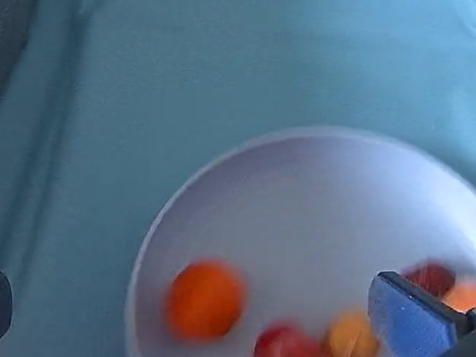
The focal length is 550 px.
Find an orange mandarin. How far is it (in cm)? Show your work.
Position in the image: (204, 302)
Edges: (204, 260), (204, 343)
Apparent size = 343 - 260 = 83 px
Physical size ≈ 3.7 cm
Depth = focal length · physical size / apparent size = 550 · 3.7 / 83 = 24.5 cm
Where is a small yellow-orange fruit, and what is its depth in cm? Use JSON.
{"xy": [350, 338], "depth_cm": 22.3}
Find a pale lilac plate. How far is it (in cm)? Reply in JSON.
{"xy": [328, 182], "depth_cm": 28.1}
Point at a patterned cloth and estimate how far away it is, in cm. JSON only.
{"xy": [358, 5], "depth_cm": 38.3}
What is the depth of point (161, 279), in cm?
24.0
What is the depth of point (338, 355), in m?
0.22
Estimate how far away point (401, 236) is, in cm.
26.6
